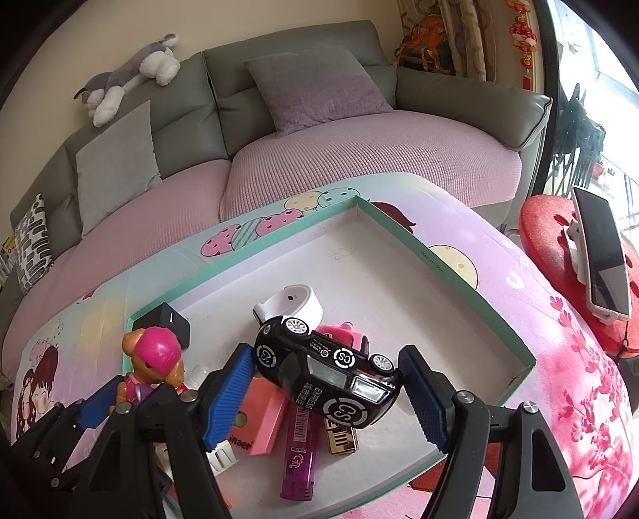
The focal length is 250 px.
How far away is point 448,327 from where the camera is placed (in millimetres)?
165

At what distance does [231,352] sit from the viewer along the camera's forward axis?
0.619 feet

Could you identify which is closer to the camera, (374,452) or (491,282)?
(374,452)

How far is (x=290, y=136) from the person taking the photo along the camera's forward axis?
23.61 inches

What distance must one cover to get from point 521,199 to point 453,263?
2.370 feet

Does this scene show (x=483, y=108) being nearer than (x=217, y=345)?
No

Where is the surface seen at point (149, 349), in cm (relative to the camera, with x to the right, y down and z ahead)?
(-10.5, 4.1, 11.6)

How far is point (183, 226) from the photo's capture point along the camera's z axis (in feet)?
1.33

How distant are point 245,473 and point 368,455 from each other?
85 mm

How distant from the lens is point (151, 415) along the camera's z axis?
63 mm

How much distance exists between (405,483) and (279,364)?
0.09 metres

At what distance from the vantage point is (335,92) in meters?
0.61

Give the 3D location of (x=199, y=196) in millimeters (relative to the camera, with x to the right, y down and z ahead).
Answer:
(-287, -199, 492)

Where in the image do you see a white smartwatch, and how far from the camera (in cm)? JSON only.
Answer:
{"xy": [292, 303], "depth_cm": 16.7}

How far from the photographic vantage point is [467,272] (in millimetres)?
191

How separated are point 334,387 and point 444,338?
111mm

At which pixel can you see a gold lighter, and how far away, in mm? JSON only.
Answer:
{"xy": [341, 433], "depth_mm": 120}

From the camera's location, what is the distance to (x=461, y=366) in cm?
14.5

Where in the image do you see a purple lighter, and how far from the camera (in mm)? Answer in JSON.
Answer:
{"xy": [299, 451], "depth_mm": 123}

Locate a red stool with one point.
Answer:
(547, 235)

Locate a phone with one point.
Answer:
(603,255)

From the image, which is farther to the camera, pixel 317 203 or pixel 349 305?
pixel 317 203

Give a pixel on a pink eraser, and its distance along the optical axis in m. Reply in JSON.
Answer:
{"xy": [262, 415], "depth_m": 0.133}
